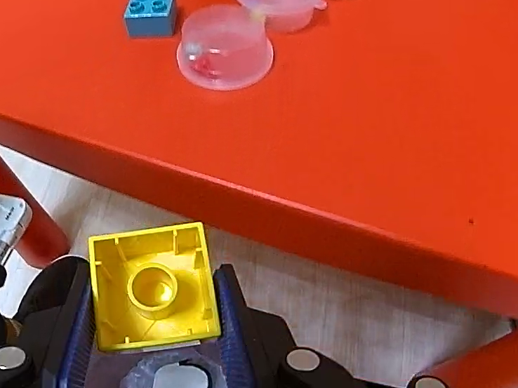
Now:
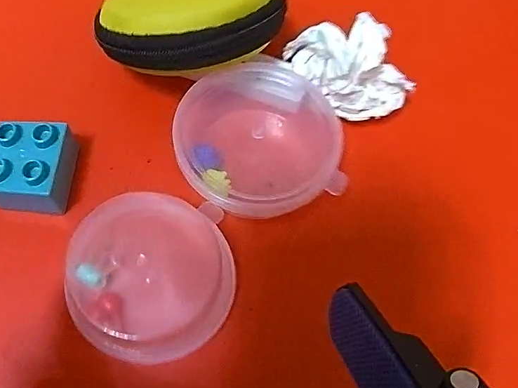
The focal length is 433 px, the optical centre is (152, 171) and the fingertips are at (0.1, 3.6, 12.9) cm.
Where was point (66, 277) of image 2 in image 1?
[178, 56]
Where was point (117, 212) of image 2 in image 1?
[206, 21]
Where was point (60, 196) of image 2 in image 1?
[171, 24]
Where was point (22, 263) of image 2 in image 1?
[148, 62]
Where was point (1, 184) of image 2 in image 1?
[138, 13]
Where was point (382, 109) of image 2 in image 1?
out of view
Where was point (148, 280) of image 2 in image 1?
[225, 51]
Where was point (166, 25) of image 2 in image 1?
out of view
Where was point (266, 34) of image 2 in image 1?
out of view
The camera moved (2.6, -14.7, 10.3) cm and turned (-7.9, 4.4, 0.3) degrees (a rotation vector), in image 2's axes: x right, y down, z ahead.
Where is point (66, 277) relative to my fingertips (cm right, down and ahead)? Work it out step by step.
Match in image 1: (178, 56)
Lens distortion: small
Corrected for the turn = (178, 56) rotated by (7.9, -4.4, -0.3) degrees = (144, -11)
Parallax in y = -11 - 277 = -288 px
Pixels from centre = -11 - 171 = -182 px
Depth = (focal length * move down - pixels from centre * move ahead) / parallax = (433 * (-14.7) - (-182) * 10.3) / (-288) = (-6365.1 - (-1874.6)) / (-288) = -4490.5 / (-288) = 15.6 cm
Right of the camera: about -3.2 cm
Down from the camera: about 4.0 cm
Offset = (right, down, depth) - fingertips = (-3.2, 4.0, 15.6) - (0.1, 3.6, 12.9) = (-3.3, 0.4, 2.7) cm
Would closing now pinch that exact spot? no
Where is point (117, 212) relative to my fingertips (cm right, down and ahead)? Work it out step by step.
Match in image 1: (206, 21)
Lens distortion: small
Corrected for the turn = (206, 21) rotated by (7.9, -4.4, -0.3) degrees = (174, -49)
Parallax in y = -49 - 212 = -261 px
Pixels from centre = -49 - 171 = -220 px
Depth = (focal length * move down - pixels from centre * move ahead) / parallax = (433 * (-14.7) - (-220) * 10.3) / (-261) = (-6365.1 - (-2266)) / (-261) = -4099.1 / (-261) = 15.7 cm
Right of the camera = (x - centre x) * depth / focal length = (117 - 152) * 15.7 / 433 = -1.3 cm
Down from the camera = (y - centre y) * depth / focal length = (212 - 171) * 15.7 / 433 = 1.5 cm
Offset = (right, down, depth) - fingertips = (-1.3, 1.5, 15.7) - (0.1, 3.6, 12.9) = (-1.4, -2.1, 2.8) cm
Would closing now pinch that exact spot? no
